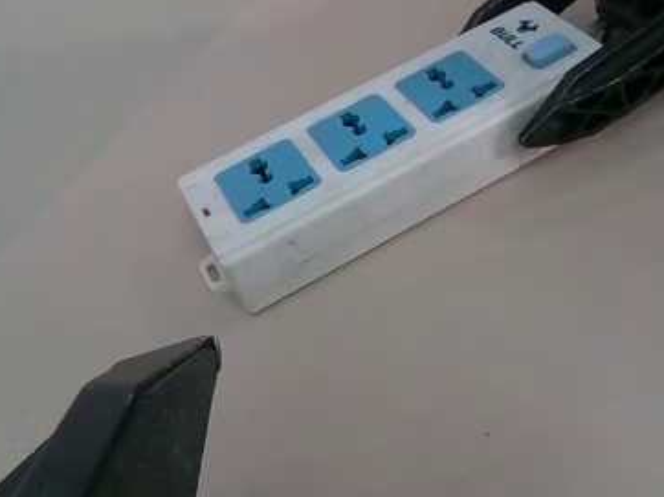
Operator: I need to know: is the spot at (151, 455) nearer the camera than the spot at (186, 65) is? Yes or no?
Robot: yes
Operator: I'd like to know the distance between the spot at (521, 98) and the spot at (151, 455).
Robot: I get 22.4 centimeters.
Operator: The spot at (263, 316) is how far from the camera?
Robot: Its depth is about 26.4 centimeters.
Operator: distance the spot at (562, 70) and the spot at (615, 55)
Robot: About 2.1 centimeters, straight-line.
